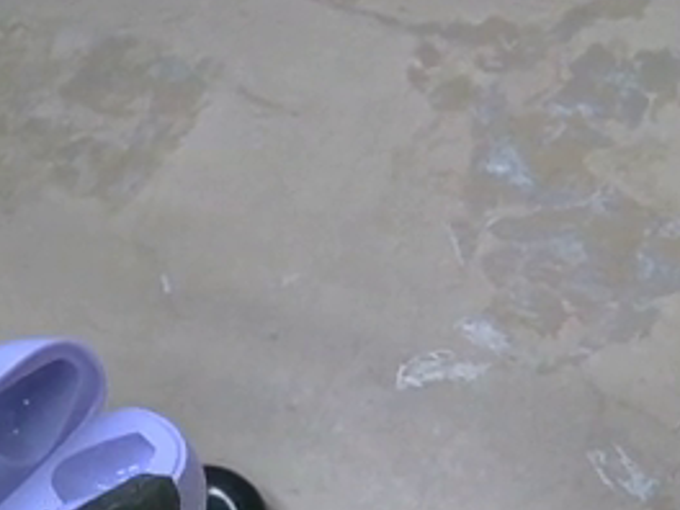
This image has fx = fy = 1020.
(1) Camera-wise, the surface at (346, 160) or the surface at (678, 202), which is closer?
Solution: The surface at (678, 202)
(2) Could you estimate how far the surface at (32, 261) is from the camera?
Solution: 17.0 inches
(3) Tell me the distance from the camera to the surface at (421, 181).
Solution: 15.7 inches
(4) Camera distance of the surface at (320, 400)?
Solution: 14.1 inches
(5) How far does the camera sit from the surface at (354, 354)?
Solution: 14.4 inches
(6) Say how far the surface at (678, 202) is from the surface at (346, 160).
Solution: 5.2 inches
(7) Distance of the surface at (94, 47) from the lens?
Solution: 19.4 inches
(8) Please estimate how far the surface at (421, 181) lies from the surface at (320, 400).
Solution: 3.8 inches
